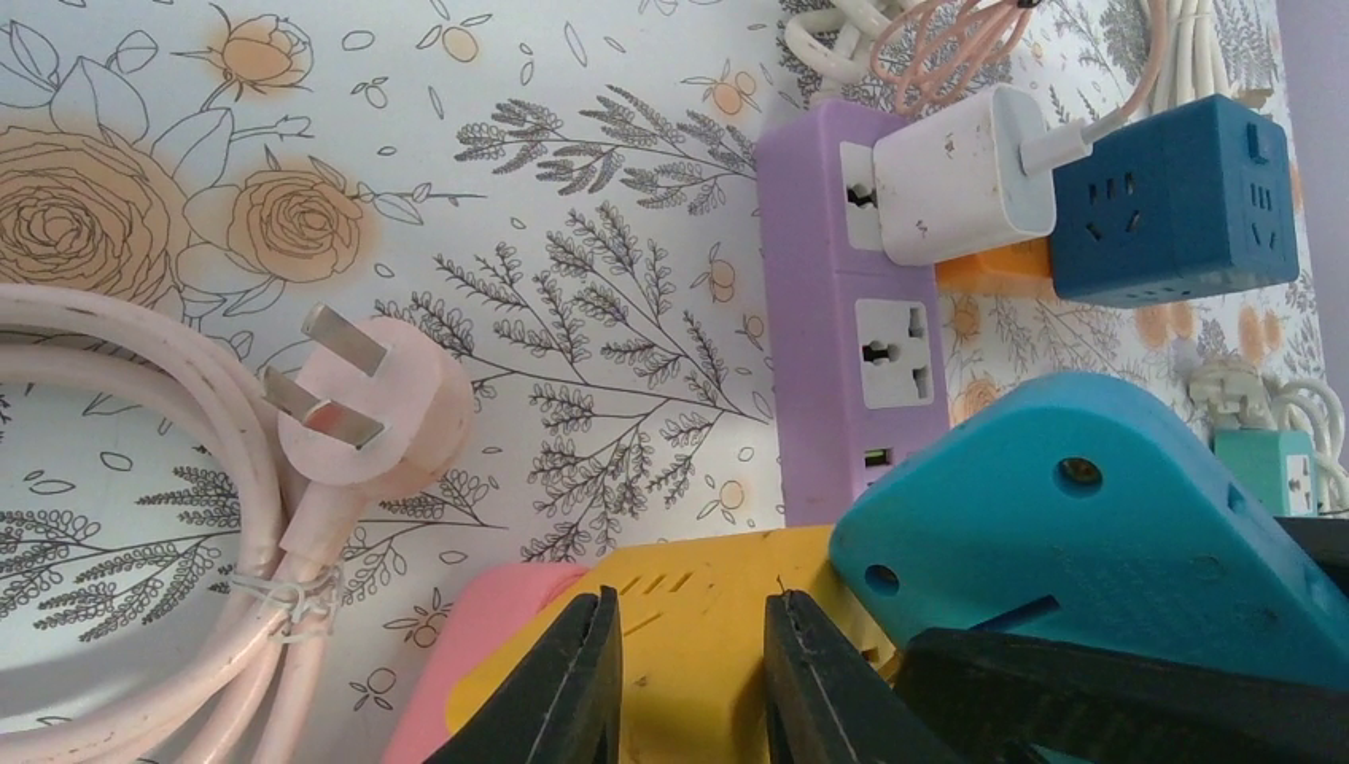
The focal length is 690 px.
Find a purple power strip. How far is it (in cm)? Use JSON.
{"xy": [840, 436], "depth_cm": 20.5}
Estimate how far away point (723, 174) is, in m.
0.23
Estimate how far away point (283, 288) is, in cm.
15.3
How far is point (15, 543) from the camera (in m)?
0.13
